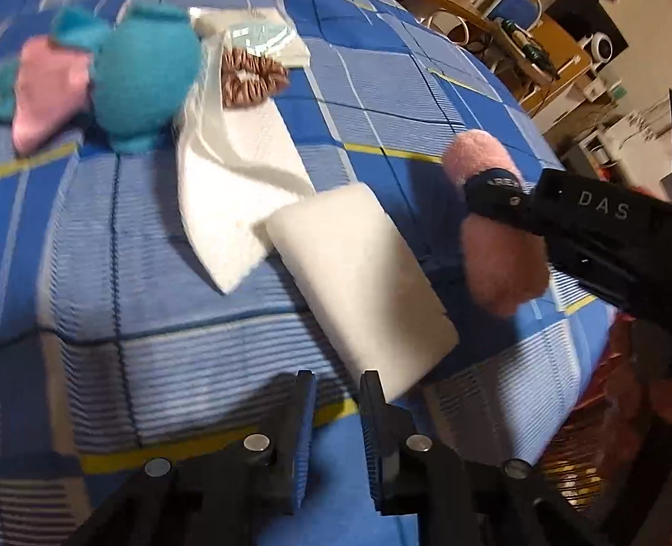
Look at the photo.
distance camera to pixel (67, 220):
114 mm.
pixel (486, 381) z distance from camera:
175 mm.
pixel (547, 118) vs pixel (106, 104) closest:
Pixel (106, 104).
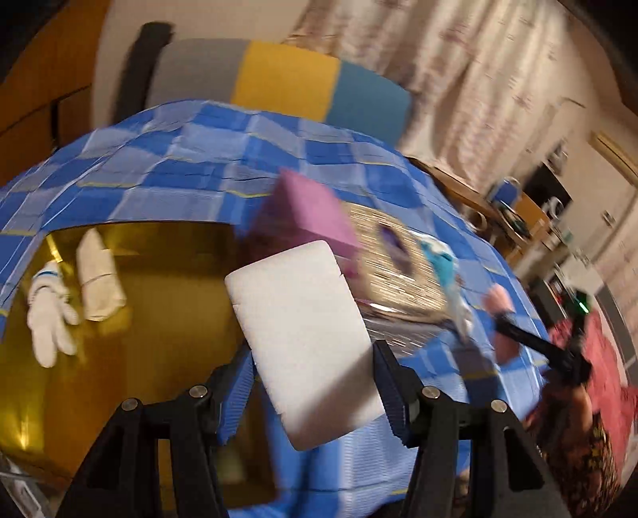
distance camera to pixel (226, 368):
88 mm.
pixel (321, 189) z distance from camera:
231 mm.
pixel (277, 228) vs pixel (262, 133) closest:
Pixel (277, 228).
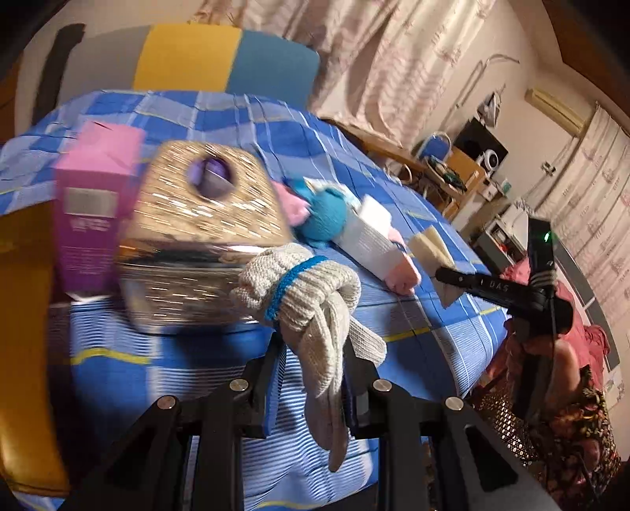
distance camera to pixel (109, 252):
133 mm.
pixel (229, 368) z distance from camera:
177 mm.
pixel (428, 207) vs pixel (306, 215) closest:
Pixel (306, 215).
